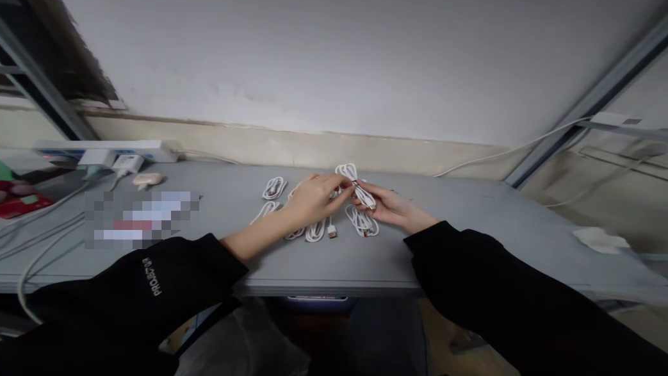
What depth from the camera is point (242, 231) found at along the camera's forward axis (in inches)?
9.87

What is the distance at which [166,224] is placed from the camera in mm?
346

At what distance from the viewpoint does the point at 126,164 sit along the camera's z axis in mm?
447

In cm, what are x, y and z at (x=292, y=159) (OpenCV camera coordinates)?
(-11.4, -10.3, 55.6)

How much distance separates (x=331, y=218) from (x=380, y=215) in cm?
8.6

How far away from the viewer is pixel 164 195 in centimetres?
35.3

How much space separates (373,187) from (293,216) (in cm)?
13.5

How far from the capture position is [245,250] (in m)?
0.235

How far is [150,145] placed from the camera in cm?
46.5

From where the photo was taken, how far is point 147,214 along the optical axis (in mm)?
328

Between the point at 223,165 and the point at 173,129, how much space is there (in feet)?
0.495

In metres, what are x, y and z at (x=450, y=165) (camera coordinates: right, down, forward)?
(0.329, -0.083, 0.575)

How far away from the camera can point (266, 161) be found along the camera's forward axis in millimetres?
561

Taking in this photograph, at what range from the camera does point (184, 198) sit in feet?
1.229

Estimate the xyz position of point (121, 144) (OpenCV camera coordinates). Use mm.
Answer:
(-472, -126, 452)
